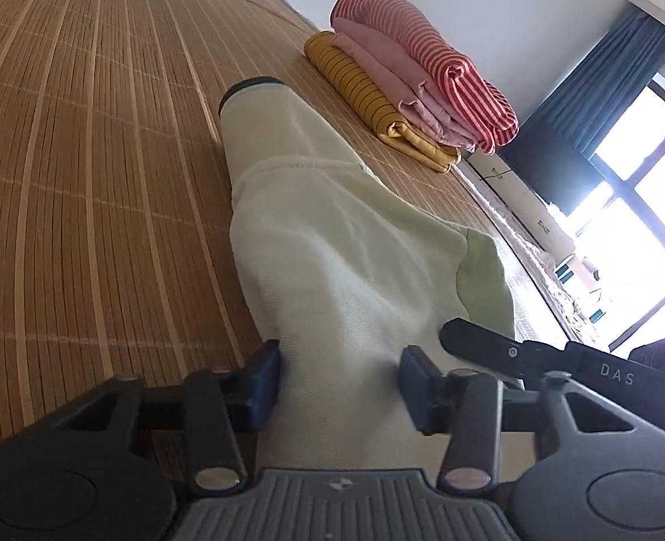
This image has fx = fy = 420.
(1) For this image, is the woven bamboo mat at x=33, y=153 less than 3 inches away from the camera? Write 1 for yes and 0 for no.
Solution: 0
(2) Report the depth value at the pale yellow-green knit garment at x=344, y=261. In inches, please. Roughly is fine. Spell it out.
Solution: seven inches
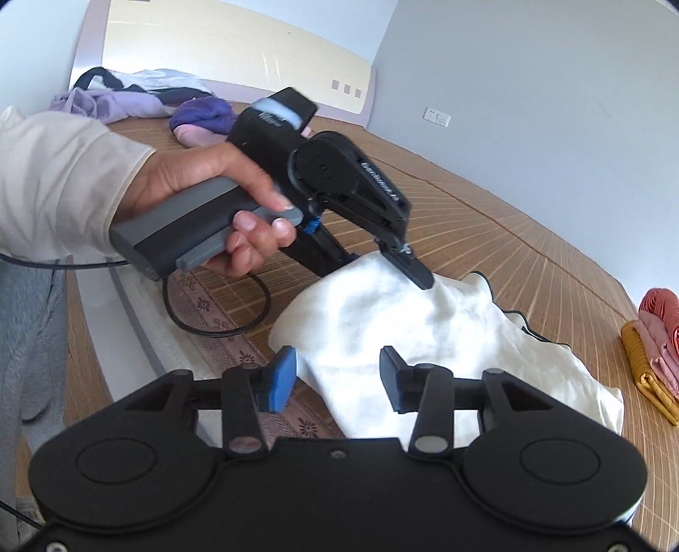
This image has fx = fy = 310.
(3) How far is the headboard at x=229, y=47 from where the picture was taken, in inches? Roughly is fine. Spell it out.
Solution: forty-three inches
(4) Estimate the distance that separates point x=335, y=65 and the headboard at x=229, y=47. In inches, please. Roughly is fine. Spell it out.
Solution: twenty-seven inches
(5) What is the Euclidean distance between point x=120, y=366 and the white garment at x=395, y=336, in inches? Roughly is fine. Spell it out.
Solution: seven inches
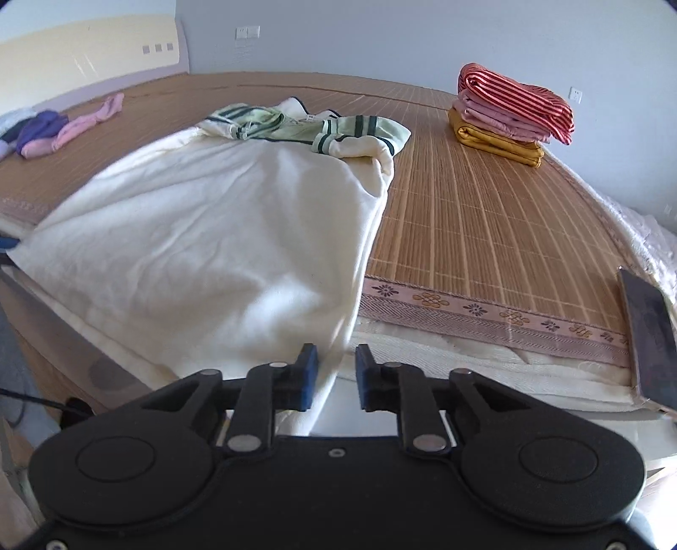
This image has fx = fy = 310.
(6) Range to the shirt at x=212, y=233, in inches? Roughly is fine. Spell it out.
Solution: nine inches
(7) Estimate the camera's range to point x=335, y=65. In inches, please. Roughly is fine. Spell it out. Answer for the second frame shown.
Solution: sixty-one inches
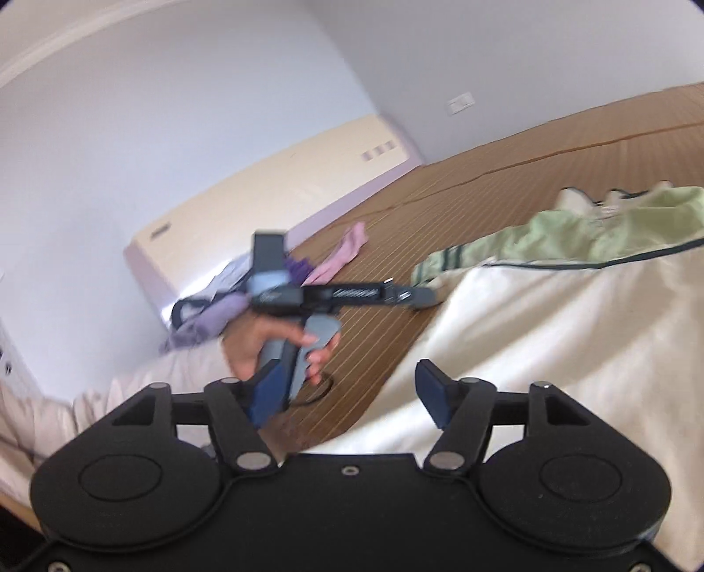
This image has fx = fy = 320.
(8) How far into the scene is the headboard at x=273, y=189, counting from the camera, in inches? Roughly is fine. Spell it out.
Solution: sixty-three inches
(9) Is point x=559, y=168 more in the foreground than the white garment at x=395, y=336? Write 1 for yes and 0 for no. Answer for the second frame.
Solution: 0
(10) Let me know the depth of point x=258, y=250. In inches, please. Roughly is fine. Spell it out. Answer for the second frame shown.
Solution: eight inches
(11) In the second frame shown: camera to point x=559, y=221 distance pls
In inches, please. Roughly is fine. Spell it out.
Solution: fifty-three inches
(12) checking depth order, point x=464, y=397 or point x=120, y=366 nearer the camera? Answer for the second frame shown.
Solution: point x=464, y=397
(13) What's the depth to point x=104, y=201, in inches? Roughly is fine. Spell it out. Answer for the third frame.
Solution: eleven inches
